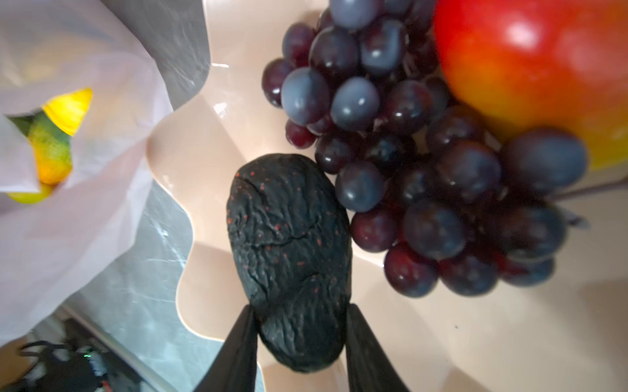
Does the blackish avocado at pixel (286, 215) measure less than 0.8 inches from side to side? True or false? false
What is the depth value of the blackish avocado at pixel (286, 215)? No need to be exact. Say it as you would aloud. three inches
